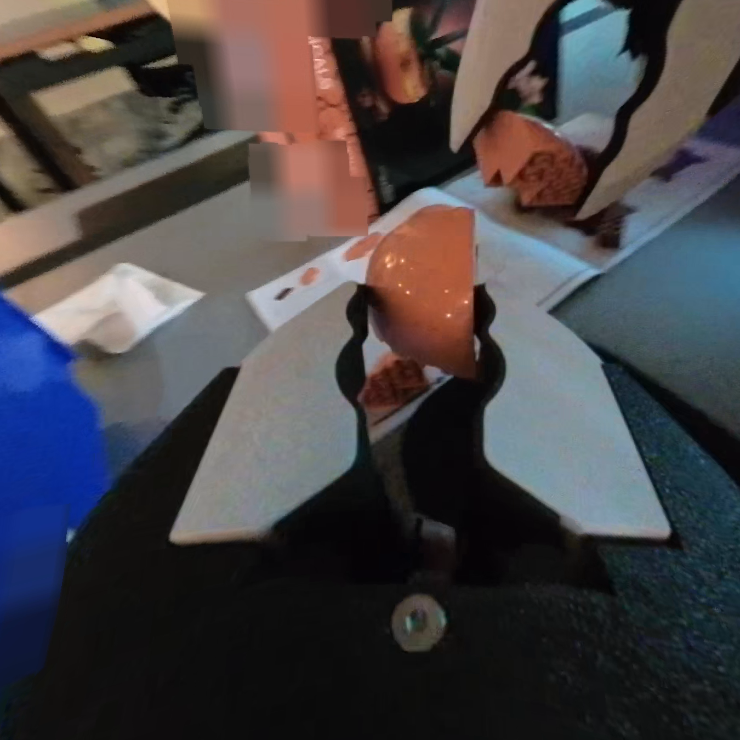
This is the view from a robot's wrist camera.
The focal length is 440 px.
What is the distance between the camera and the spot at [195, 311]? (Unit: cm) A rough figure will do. 36
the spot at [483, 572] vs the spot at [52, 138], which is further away spot at [52, 138]
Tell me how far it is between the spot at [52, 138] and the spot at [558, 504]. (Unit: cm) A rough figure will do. 284
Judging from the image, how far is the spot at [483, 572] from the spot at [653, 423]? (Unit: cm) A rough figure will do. 13
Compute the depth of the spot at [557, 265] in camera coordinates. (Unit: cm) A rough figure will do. 28
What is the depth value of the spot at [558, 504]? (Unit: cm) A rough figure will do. 7
